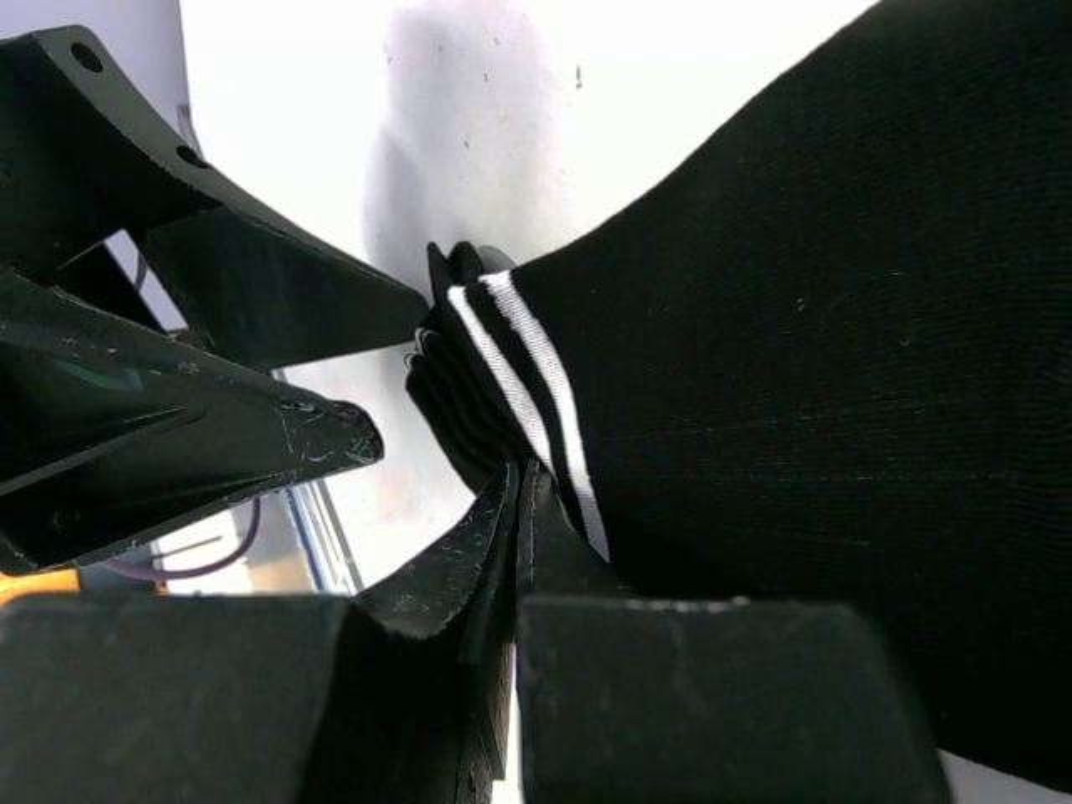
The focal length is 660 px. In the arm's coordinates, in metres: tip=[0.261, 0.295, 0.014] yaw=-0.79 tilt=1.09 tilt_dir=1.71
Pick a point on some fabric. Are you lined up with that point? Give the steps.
Fabric: pixel (788, 384)
Spot straight below the gripper: (537, 477)
Offset right in the picture ≈ 0.064 m
Offset up in the picture ≈ 0.039 m
Picture right, in the arm's axes = (cos(yaw), sin(yaw)) = (cos(-0.79), sin(-0.79)) = (0.704, -0.710)
Picture up, in the arm's axes = (-sin(yaw), cos(yaw)) = (0.710, 0.704)
Move = offset right × picture right + offset up × picture up = 0.064 × (0.704, -0.710) + 0.039 × (0.710, 0.704) = (0.073, -0.018) m
Target = tip + move = (0.261, 0.295) + (0.073, -0.018) = (0.334, 0.277) m
Length of the move = √(0.073² + (-0.018)²) = 0.075 m
Lined up (within 0.02 m)? 0.075 ≥ 0.02, so no
